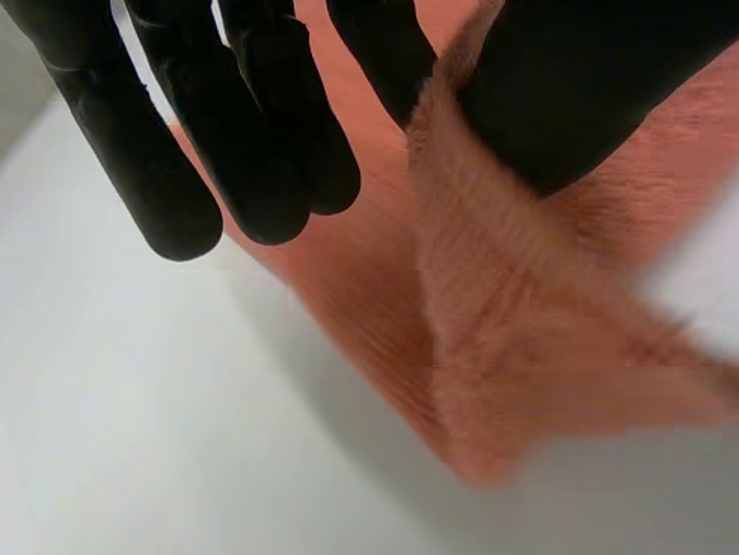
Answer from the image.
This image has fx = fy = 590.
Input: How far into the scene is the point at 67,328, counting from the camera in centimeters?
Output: 36.4 centimeters
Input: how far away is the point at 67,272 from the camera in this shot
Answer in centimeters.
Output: 39.7 centimeters
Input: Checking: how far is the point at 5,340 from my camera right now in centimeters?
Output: 40.7 centimeters
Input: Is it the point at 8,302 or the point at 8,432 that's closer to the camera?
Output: The point at 8,432
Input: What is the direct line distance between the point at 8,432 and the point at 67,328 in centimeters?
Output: 7.0 centimeters
